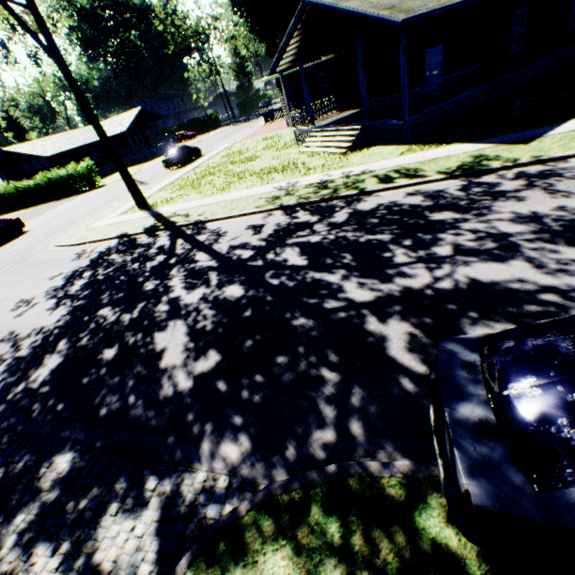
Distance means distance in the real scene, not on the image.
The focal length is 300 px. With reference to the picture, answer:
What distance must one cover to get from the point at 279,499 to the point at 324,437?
89 centimetres

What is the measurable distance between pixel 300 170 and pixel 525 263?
1193cm

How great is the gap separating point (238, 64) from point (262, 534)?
323 feet

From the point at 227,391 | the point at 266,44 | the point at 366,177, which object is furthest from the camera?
the point at 266,44

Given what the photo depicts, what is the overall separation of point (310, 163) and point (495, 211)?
35.3 feet

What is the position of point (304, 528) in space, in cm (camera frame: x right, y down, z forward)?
(18, 250, 311)

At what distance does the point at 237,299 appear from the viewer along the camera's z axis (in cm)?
719

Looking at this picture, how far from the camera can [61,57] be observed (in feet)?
47.1

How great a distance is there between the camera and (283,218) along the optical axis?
10735mm

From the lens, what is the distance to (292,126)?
21047 millimetres

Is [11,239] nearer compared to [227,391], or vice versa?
[227,391]

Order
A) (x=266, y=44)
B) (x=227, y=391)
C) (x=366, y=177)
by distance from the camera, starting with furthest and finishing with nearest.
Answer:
1. (x=266, y=44)
2. (x=366, y=177)
3. (x=227, y=391)

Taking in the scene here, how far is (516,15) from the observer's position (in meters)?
19.7

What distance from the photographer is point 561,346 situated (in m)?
2.49

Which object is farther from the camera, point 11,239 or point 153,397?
point 11,239

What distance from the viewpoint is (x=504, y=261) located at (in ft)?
18.7

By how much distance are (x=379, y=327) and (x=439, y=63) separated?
17.5 metres

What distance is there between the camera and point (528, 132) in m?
10.6

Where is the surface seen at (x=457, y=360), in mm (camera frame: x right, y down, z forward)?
(1696, 728, 2996)

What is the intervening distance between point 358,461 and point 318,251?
5444 millimetres

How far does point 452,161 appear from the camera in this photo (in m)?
10.4

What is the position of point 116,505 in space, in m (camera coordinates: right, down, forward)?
(-2.24, 2.84, 3.94)

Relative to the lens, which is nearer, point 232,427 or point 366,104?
point 232,427
